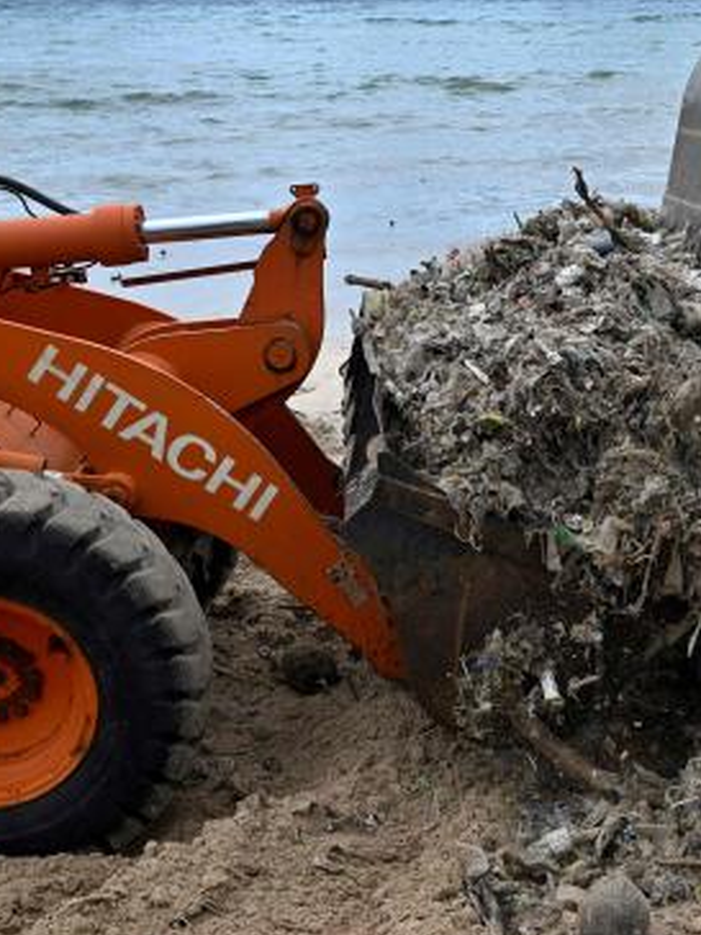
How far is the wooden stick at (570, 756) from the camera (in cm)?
406.2
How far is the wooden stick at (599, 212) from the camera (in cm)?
504.3
